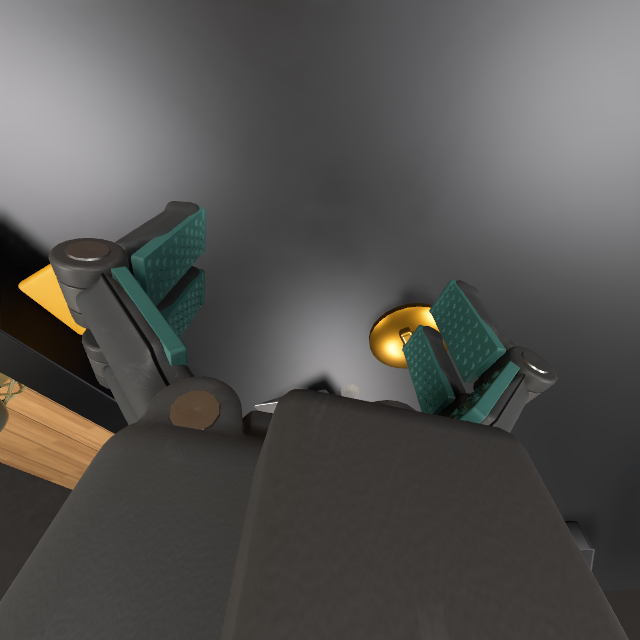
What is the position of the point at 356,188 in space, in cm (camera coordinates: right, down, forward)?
(2.1, -7.6, 15.7)

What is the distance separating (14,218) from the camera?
0.177 meters

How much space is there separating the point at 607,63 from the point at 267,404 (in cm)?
32.2

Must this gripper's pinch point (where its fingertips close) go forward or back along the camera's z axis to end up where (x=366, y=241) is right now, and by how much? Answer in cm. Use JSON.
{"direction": "forward", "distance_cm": 4.1}

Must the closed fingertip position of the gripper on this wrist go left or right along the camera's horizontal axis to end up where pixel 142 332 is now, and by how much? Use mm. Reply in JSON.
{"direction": "left", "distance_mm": 39}

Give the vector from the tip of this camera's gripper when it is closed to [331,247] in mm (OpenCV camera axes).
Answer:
(7, -34, 45)

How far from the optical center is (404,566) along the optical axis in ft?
0.067

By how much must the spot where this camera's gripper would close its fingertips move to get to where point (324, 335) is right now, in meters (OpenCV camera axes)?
(0.003, 0.028, 0.093)

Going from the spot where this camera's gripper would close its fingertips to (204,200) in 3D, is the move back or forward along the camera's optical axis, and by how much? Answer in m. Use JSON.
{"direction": "forward", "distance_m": 0.030}

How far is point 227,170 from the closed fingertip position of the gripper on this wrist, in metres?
0.090

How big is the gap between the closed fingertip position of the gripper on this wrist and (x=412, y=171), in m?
0.086

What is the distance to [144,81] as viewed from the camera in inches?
5.19

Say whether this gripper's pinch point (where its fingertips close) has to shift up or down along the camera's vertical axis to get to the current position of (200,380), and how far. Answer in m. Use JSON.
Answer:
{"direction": "down", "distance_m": 0.026}

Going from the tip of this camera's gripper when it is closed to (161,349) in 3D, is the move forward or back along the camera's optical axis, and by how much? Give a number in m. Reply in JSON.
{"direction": "back", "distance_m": 0.078}

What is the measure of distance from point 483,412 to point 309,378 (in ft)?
0.672

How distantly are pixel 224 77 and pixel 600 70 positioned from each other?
17.3 centimetres

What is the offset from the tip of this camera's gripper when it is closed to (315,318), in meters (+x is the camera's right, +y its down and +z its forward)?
(-0.004, 0.013, 0.083)

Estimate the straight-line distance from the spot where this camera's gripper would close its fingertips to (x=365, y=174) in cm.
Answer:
7.4

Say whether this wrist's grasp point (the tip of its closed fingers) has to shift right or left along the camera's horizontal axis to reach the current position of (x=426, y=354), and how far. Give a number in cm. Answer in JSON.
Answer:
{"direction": "right", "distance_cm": 5.2}

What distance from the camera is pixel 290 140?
0.473ft
